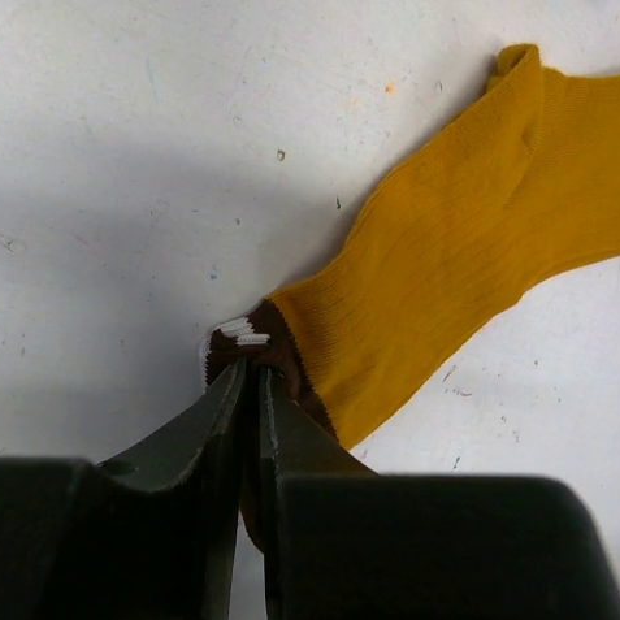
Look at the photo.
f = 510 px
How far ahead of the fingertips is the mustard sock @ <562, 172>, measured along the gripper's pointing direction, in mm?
About 98mm.

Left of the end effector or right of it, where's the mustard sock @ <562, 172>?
Right.

